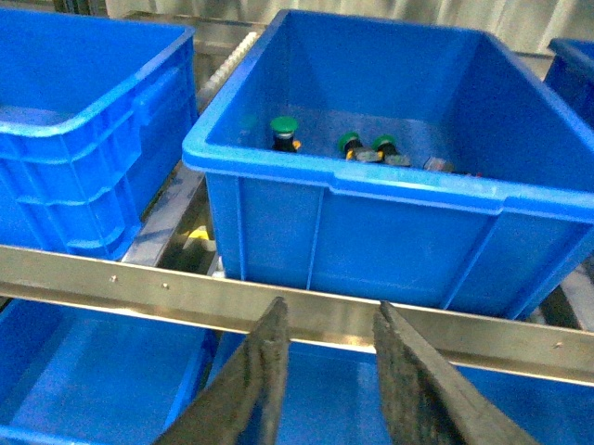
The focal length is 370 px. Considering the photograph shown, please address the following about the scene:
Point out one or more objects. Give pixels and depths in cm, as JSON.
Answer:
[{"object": "metal rail", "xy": [139, 278], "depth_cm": 35.6}]

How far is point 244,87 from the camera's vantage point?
1.244 feet

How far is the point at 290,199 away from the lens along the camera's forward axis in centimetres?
30.5

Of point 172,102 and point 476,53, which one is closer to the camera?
point 172,102

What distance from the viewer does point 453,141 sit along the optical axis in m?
0.660

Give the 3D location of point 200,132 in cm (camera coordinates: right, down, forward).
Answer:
(-7.8, -7.8, 30.1)

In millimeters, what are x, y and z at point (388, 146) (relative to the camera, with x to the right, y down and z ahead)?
(147, -130, 597)

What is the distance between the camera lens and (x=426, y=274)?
0.344 m

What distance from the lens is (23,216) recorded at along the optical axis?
1.171ft

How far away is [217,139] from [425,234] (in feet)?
0.640

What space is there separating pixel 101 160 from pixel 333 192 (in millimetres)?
232

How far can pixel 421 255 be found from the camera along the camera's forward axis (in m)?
0.326

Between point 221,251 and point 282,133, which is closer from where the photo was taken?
point 221,251

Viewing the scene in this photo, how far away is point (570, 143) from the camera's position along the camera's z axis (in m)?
0.357

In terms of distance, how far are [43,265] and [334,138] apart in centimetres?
47.3

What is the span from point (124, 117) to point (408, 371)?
1.260 feet

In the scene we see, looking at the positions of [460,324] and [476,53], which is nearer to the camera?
[460,324]

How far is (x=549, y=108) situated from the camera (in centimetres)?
40.3
